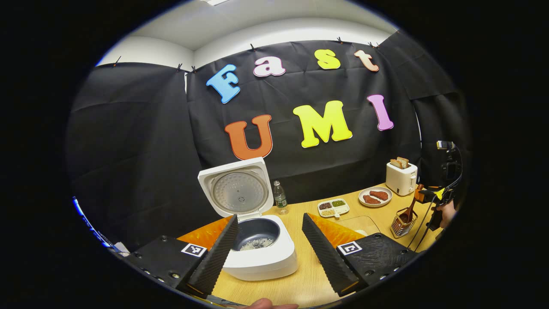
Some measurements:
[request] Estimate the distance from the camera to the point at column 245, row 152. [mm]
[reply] Roughly 844 mm
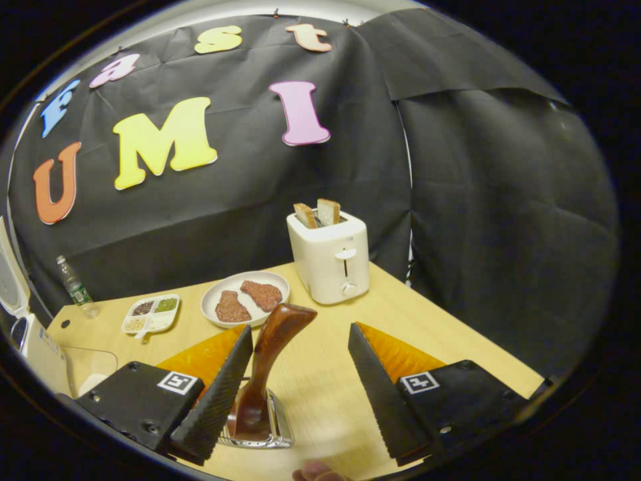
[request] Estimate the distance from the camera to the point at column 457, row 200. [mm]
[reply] Roughly 685 mm
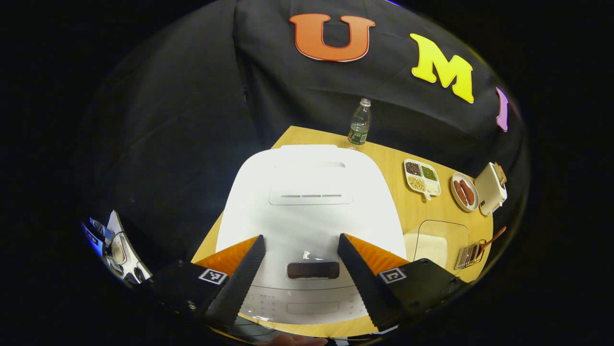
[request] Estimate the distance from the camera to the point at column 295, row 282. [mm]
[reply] Roughly 119 mm
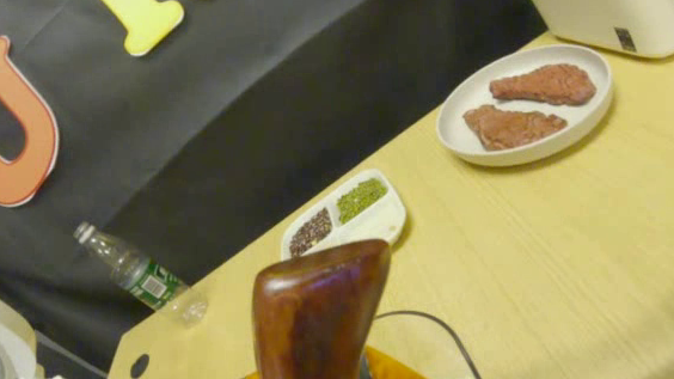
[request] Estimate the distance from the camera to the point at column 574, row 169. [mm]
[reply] Roughly 278 mm
